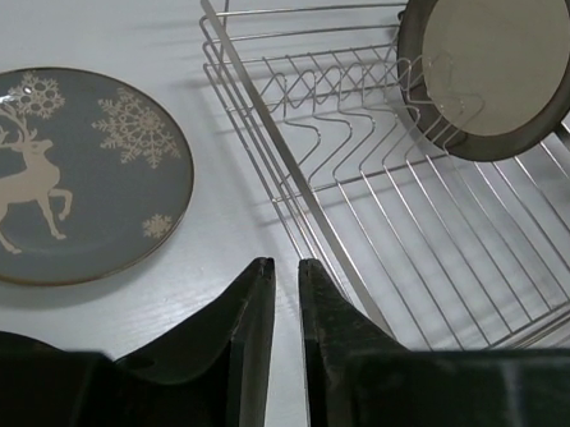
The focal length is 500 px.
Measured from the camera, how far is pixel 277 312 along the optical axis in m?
0.42

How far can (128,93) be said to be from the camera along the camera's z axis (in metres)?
0.47

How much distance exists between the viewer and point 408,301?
0.46 m

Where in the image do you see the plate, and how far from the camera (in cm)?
(506, 38), 46.6 cm

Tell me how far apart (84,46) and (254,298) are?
18.54 inches

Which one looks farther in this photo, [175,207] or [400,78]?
[400,78]

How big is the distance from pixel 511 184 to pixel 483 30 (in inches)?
7.53

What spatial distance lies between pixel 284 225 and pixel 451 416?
1.413 ft

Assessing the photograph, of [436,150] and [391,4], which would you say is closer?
[436,150]

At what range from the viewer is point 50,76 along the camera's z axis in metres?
0.45

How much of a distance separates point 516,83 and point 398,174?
0.482 ft

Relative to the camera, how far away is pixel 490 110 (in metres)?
0.49

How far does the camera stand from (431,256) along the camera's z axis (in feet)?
1.61

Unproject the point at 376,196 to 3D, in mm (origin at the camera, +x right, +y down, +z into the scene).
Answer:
(94, -18, 512)

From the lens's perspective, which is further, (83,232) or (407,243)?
(407,243)

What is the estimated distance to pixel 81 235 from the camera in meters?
0.39

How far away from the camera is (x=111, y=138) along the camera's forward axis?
1.464 ft

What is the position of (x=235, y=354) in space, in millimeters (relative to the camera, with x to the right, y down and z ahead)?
(-8, 24, 86)
